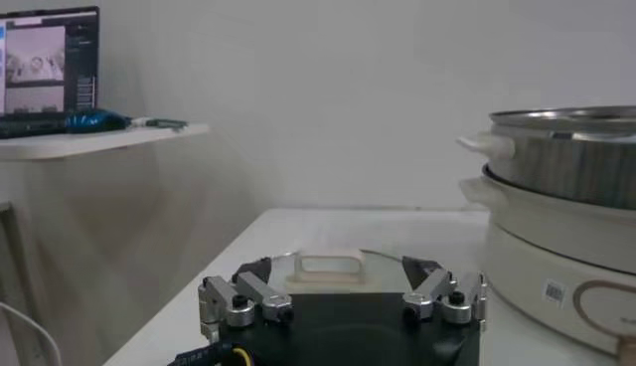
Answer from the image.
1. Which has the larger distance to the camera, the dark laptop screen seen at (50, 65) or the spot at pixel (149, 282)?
the spot at pixel (149, 282)
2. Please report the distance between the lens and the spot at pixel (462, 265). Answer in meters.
0.484 m
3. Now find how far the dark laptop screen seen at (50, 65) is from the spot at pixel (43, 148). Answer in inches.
19.8 in
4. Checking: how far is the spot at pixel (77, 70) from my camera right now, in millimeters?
692 mm
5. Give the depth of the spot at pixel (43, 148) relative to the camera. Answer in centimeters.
36.1 cm
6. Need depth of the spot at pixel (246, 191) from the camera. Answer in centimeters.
79.1 cm
